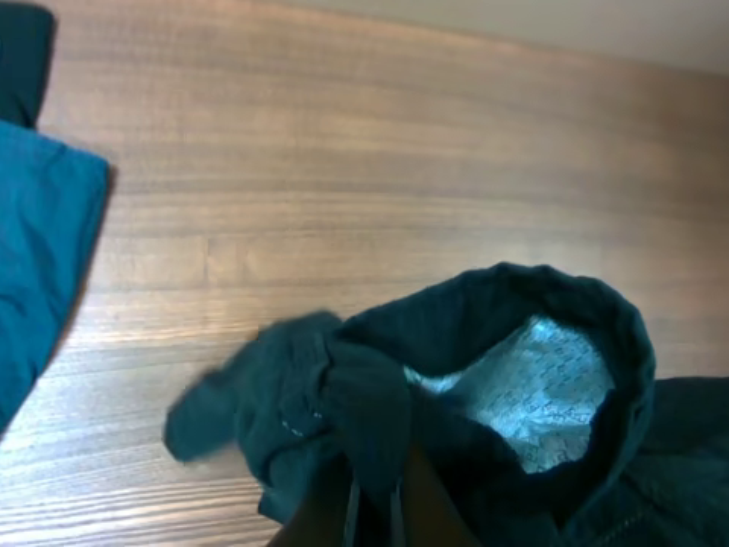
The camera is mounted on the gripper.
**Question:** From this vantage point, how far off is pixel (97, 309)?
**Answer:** about 439 mm

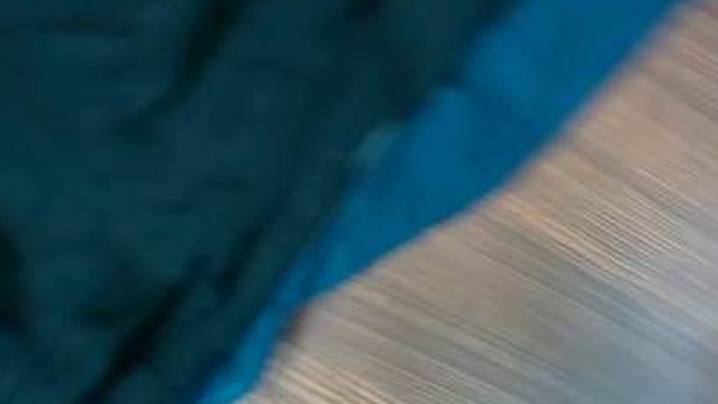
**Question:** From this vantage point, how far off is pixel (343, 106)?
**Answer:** about 262 mm

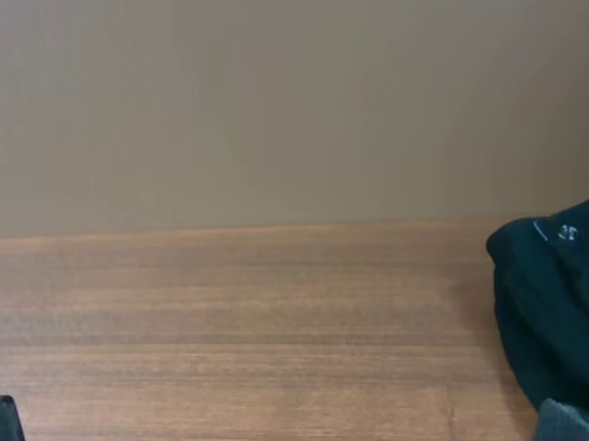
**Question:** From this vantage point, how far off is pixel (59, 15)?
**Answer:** about 551 mm

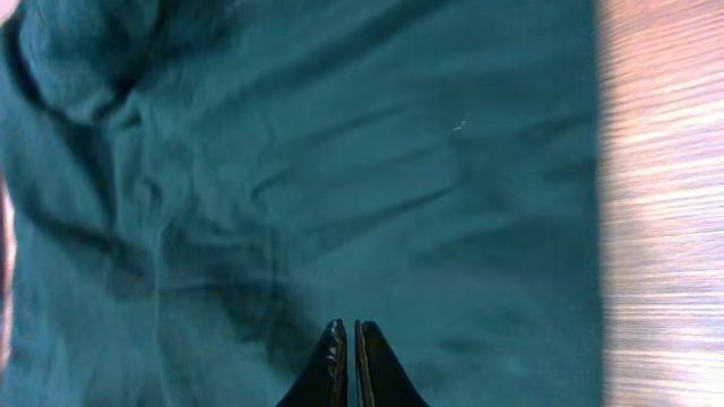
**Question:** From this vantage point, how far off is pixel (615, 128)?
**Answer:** about 164 mm

